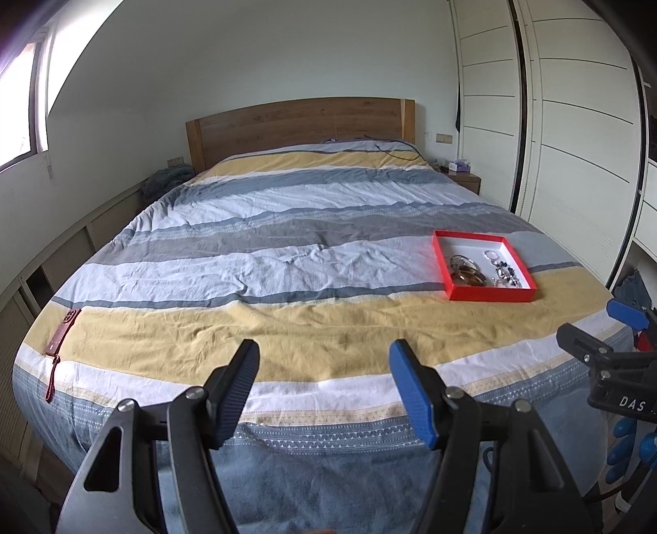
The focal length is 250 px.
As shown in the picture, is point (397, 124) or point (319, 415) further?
point (397, 124)

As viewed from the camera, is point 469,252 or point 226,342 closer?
point 226,342

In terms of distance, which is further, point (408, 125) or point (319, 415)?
point (408, 125)

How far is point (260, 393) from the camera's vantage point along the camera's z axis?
0.987ft

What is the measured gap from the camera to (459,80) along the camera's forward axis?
1492mm

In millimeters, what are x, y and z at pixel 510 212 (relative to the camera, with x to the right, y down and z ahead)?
(722, -247, 765)

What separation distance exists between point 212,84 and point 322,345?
2147 mm

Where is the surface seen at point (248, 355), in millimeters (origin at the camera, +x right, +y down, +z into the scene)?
(-33, 34, 101)

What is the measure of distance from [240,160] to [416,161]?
3.859 feet

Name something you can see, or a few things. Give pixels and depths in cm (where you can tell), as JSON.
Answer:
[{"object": "dark red strap", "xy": [62, 333]}, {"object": "striped duvet", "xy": [288, 263], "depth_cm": 55.1}]

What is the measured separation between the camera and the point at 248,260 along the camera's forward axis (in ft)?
1.85

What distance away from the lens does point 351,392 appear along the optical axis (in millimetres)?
296

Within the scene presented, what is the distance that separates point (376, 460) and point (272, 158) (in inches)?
64.44

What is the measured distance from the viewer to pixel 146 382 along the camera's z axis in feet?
0.96

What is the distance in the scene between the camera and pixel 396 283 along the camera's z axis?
0.48 meters

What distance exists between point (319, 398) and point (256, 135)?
1.97m

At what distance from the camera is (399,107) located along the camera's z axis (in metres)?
1.64

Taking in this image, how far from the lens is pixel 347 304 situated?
1.425 feet
